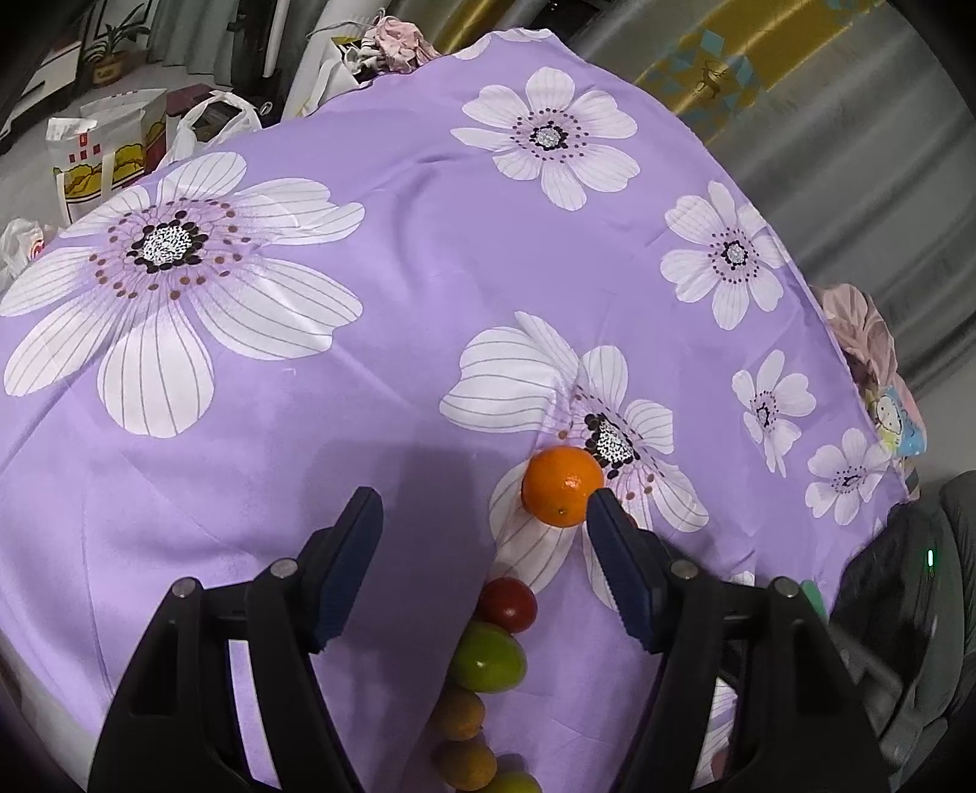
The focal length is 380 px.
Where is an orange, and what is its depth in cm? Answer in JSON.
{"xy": [563, 487], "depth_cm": 18.1}
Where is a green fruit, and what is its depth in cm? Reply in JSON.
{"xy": [488, 656], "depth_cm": 12.2}
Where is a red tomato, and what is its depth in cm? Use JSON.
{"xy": [508, 604], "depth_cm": 14.7}
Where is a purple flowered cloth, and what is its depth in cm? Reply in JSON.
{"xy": [427, 274], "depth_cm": 24.1}
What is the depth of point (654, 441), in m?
0.294
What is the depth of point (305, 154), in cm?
23.4
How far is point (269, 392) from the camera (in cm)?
15.3
